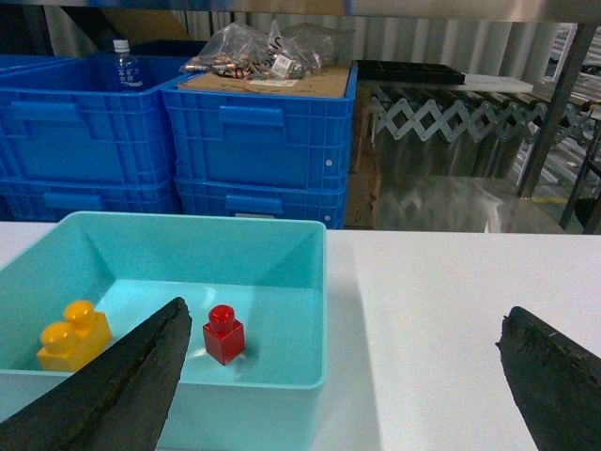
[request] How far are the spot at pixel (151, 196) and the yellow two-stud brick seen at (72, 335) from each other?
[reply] Roughly 362 millimeters in a straight line.
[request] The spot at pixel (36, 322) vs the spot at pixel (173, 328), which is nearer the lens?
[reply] The spot at pixel (173, 328), I think.
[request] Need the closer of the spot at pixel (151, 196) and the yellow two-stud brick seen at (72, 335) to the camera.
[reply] Should be the yellow two-stud brick seen at (72, 335).
